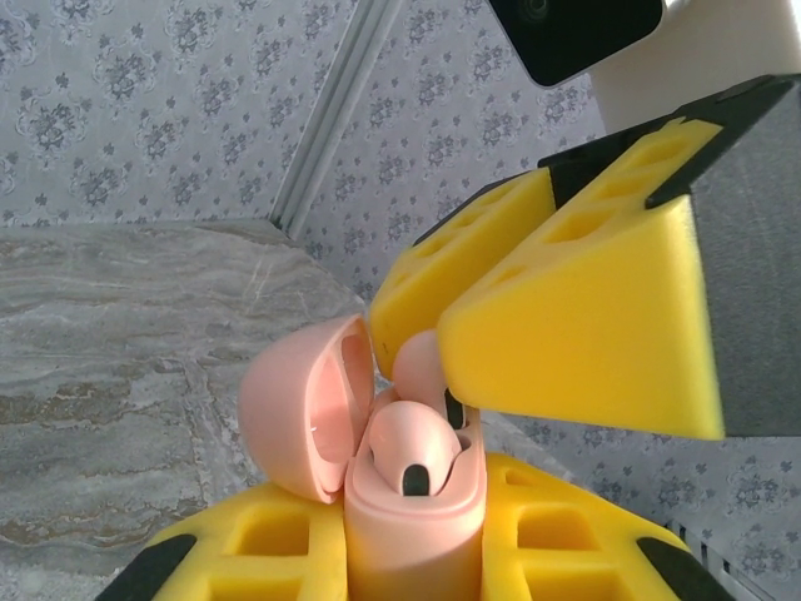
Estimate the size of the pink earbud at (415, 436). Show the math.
Physical size ≈ 1.3 cm
Endpoints: (391, 489), (429, 407)
Size in pixels = √((429 - 391)² + (489 - 407)²) = 90 px
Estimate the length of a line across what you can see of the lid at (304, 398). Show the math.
Physical size ≈ 2.7 cm
Endpoints: (281, 486), (325, 321)
Size in pixels = √((325 - 281)² + (486 - 321)²) = 171 px
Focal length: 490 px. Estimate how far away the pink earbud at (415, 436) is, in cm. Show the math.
Depth = focal length · physical size / size in pixels = 490 · 1.3 / 90 = 7.1 cm
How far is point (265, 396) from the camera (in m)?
0.07
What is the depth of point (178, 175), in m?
0.64
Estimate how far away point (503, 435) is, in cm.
60.3
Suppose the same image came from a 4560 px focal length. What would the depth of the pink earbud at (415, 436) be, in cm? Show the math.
Depth = focal length · physical size / size in pixels = 4560 · 1.3 / 90 = 65.9 cm
